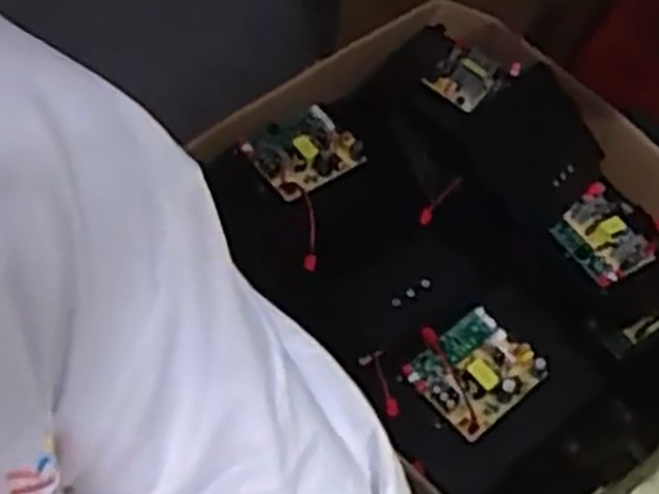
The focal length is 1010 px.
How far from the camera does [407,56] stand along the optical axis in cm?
108.4

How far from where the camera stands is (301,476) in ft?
1.10

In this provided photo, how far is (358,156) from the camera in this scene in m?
1.05

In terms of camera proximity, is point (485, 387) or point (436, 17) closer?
point (485, 387)

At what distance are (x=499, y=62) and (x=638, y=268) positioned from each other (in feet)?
0.88

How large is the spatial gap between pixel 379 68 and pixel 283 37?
103.7 cm

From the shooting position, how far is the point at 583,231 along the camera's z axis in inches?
40.96

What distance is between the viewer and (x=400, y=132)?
1.05m

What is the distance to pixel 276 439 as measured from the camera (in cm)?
31.8

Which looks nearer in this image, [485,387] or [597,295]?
[485,387]

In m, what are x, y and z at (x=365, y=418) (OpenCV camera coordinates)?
(0.014, 0.067, 0.398)

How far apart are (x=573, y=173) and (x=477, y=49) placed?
17.1 cm

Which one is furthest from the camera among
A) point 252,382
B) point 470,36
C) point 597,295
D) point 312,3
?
point 312,3

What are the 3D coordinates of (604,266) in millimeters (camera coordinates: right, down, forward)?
(280, 20, 1024)

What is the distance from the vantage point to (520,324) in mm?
938

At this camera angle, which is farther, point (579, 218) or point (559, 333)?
point (579, 218)

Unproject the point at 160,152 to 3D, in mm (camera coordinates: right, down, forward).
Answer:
(-49, -27, 295)

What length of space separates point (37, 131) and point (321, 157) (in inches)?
30.65

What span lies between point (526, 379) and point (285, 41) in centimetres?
131.2

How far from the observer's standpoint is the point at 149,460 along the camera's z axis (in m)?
0.31

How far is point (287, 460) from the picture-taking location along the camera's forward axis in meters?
0.32

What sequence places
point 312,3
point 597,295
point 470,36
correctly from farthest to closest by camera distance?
1. point 312,3
2. point 470,36
3. point 597,295

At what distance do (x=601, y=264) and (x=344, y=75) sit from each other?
0.34 meters
